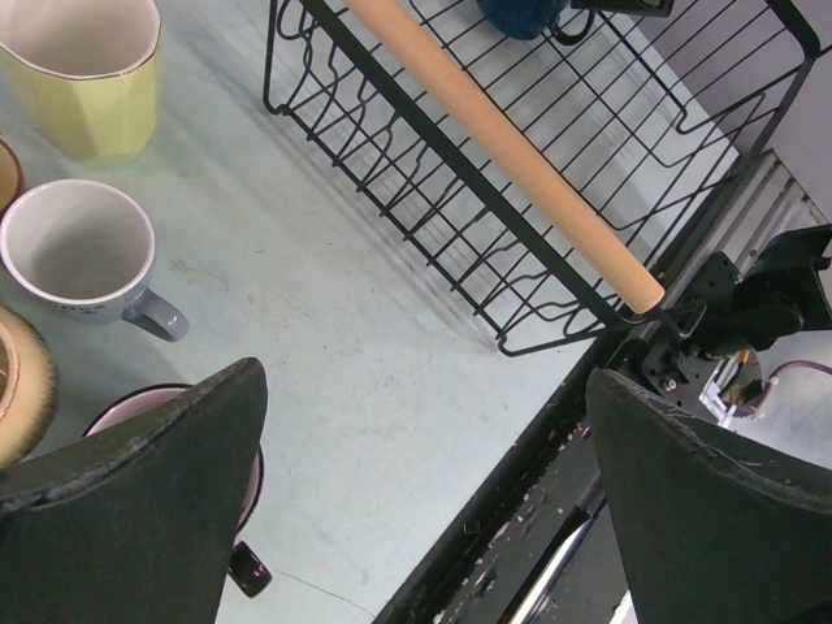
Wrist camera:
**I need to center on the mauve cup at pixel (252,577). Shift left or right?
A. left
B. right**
A.

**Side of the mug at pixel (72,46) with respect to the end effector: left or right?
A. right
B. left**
B.

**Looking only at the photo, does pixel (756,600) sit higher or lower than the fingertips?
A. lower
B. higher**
A.

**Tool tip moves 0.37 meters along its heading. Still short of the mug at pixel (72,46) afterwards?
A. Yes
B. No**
B.

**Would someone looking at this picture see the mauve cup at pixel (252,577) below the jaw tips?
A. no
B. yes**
B.

